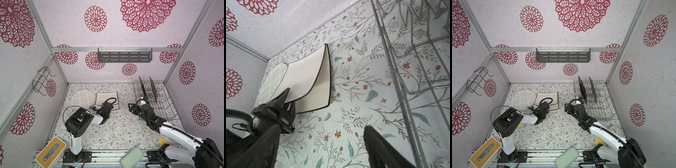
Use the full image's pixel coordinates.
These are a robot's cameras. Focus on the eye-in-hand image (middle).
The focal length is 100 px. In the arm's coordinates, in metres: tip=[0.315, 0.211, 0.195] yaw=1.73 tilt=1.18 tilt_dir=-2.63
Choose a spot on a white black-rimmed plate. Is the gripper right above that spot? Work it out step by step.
White black-rimmed plate: pixel (319, 91)
Spot straight below the gripper: (378, 139)
Gap right in the picture ≈ -0.145 m
Gap up in the picture ≈ 0.135 m
Picture right, in the arm's axes = (cos(yaw), sin(yaw)) = (cos(1.73), sin(1.73)) = (-0.159, 0.987)
Picture up, in the arm's axes = (-sin(yaw), cos(yaw)) = (-0.987, -0.159)
Move = gap right × picture right + gap up × picture up = -0.145 × (-0.159, 0.987) + 0.135 × (-0.987, -0.159) = (-0.110, -0.165) m
New position = tip + move = (0.315, 0.211) + (-0.110, -0.165) = (0.205, 0.046) m
Length of the move = √((-0.110)² + (-0.165)²) = 0.198 m
Lined up (within 0.02 m)? 0.198 ≥ 0.02, so no
